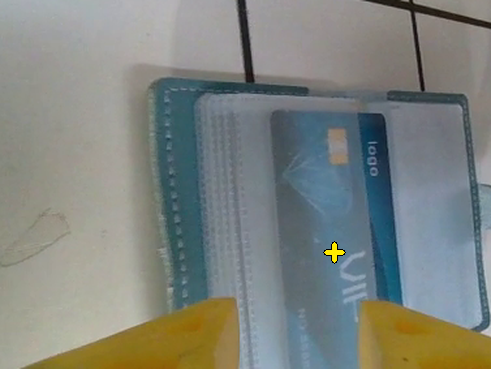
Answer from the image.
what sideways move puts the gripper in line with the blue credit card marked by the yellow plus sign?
Roughly 1.2 cm to the right.
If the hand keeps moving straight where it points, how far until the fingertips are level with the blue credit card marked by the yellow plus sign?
5.7 cm forward.
